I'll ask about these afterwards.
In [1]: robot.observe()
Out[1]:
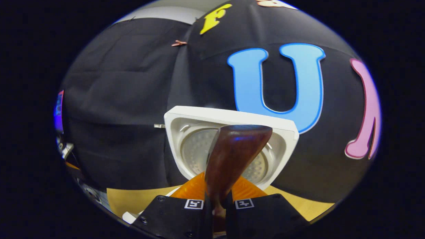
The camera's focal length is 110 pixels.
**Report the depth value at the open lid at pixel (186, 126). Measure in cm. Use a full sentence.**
The distance from the camera to the open lid at pixel (186, 126) is 18.3 centimetres.

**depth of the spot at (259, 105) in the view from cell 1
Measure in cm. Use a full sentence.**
The range from the camera to the spot at (259, 105) in the view from cell 1 is 32.1 centimetres.

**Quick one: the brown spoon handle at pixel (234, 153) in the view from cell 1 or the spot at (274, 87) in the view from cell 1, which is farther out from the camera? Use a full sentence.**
Of the spot at (274, 87) in the view from cell 1 and the brown spoon handle at pixel (234, 153) in the view from cell 1, the more distant from the viewpoint is the spot at (274, 87) in the view from cell 1.

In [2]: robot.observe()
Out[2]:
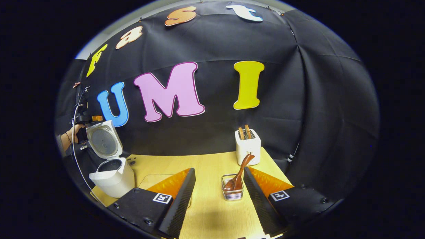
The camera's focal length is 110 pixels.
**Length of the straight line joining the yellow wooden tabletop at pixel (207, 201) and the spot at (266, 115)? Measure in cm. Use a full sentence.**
A string stretched from the yellow wooden tabletop at pixel (207, 201) to the spot at (266, 115) would measure 62.5 centimetres.

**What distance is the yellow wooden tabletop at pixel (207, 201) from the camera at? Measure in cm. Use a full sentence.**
Measured from the camera, the yellow wooden tabletop at pixel (207, 201) is 32.1 centimetres away.

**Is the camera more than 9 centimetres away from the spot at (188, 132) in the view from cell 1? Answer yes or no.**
Yes.

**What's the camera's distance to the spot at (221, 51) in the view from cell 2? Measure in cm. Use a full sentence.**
From where the picture was taken, the spot at (221, 51) in the view from cell 2 is about 44.1 centimetres away.

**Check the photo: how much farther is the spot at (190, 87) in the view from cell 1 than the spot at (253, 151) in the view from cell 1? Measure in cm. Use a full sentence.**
The camera's distance to the spot at (190, 87) in the view from cell 1 is greater than its distance to the spot at (253, 151) in the view from cell 1 by 56.8 centimetres.

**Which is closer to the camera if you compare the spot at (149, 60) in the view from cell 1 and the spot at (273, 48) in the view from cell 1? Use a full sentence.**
Between the spot at (149, 60) in the view from cell 1 and the spot at (273, 48) in the view from cell 1, the one more in the foreground is the spot at (273, 48) in the view from cell 1.

